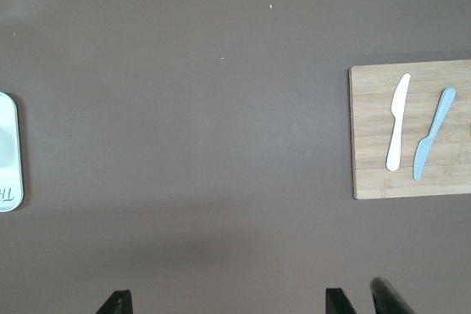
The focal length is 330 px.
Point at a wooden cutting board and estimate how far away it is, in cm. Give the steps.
Location: (460, 166)
Edge pixels: (433, 62), (440, 193)
Apparent size = √((440 − 433)² + (193 − 62)²) = 131 px
Real size ≈ 23.5 cm
Depth = focal length × real size ÷ apparent size = 330 × 23.5 ÷ 131 = 59.2 cm
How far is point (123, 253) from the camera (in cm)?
61.5
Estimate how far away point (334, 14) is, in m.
0.586
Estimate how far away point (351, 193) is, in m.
0.603
